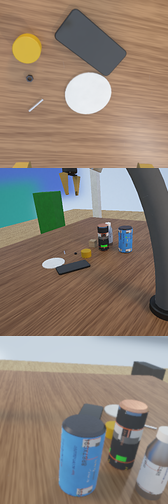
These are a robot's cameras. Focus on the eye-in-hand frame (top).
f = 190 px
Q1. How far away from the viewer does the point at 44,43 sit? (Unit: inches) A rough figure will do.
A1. 14 in

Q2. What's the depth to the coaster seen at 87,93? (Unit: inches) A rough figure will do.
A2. 17 in

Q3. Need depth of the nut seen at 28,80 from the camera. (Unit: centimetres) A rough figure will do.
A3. 39 cm

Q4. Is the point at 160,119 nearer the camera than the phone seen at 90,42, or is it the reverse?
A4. The phone seen at 90,42

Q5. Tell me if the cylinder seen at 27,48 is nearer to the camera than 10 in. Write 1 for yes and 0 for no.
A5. 0

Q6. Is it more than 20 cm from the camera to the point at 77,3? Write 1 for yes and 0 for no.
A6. 1

